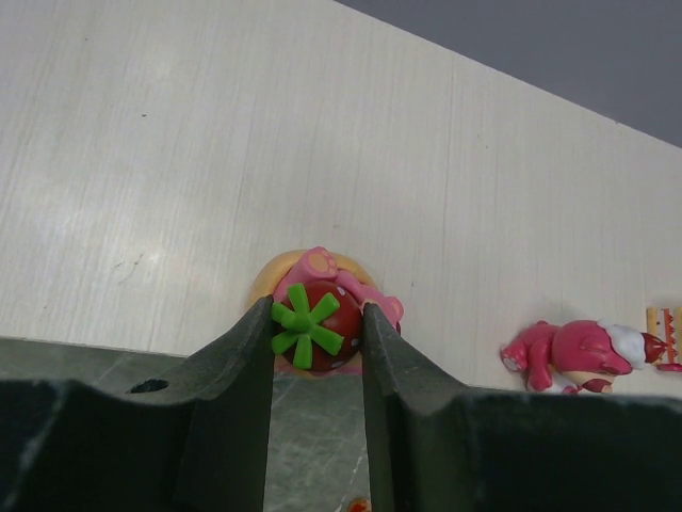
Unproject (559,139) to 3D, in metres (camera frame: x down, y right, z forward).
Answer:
(-0.081, 0.149, 0.280)

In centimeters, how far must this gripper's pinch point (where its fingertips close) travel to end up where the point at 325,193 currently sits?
7.7

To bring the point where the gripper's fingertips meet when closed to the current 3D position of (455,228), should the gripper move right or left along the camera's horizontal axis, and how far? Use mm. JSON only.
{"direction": "right", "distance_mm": 71}

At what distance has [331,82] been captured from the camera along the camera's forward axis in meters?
0.220

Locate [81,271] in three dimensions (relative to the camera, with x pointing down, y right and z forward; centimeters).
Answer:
(0.5, -10.2, 16.3)

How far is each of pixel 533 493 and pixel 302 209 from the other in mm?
181

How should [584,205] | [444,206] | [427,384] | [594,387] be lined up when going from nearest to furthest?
1. [427,384]
2. [594,387]
3. [444,206]
4. [584,205]

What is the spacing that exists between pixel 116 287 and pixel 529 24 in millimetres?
274

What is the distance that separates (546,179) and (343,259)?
0.171 meters

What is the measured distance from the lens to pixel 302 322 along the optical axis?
12.2cm

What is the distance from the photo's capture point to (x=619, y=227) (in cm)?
28.8

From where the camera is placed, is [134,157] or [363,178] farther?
[363,178]

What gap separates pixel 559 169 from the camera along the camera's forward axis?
0.275 m

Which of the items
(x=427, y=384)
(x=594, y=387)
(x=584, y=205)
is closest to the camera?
(x=427, y=384)

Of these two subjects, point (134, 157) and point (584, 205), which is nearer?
point (134, 157)

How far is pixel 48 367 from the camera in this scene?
0.509ft

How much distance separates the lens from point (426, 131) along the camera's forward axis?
0.783ft

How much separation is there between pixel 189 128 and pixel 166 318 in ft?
0.280

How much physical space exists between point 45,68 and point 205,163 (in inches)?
2.86

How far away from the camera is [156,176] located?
0.179 m

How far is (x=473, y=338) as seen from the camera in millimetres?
227

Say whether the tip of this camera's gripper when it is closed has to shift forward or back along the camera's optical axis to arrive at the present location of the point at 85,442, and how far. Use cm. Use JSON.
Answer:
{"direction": "back", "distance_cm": 11.7}

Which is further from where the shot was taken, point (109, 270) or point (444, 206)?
point (444, 206)

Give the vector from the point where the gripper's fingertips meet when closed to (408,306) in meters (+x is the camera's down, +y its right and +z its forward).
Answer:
(0.007, 0.041, 0.066)

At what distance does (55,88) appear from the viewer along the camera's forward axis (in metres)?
0.170

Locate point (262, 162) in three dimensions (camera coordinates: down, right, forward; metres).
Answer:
(-0.046, -0.037, 0.199)

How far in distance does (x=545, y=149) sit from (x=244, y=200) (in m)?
0.202
